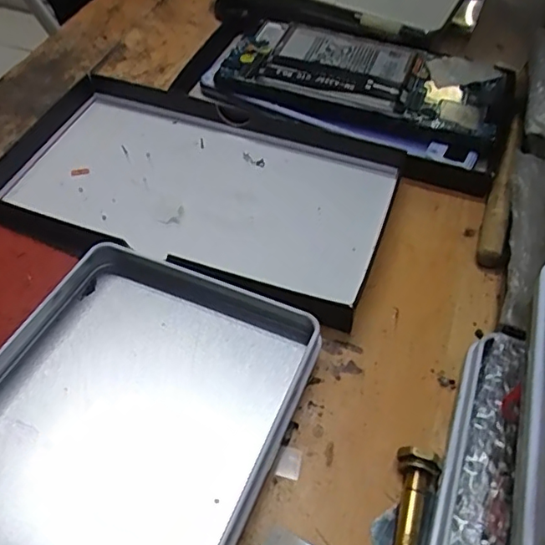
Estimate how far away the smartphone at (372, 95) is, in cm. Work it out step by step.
Edges: (224, 51), (501, 125)
Actual size across the view ≈ 15.7 cm
Size in the image = √((501 − 224)² + (125 − 51)²) = 287 px
Focal length ≈ 570 px
Depth = focal length × actual size / size in the image = 570 × 15.7 / 287 = 31.2 cm
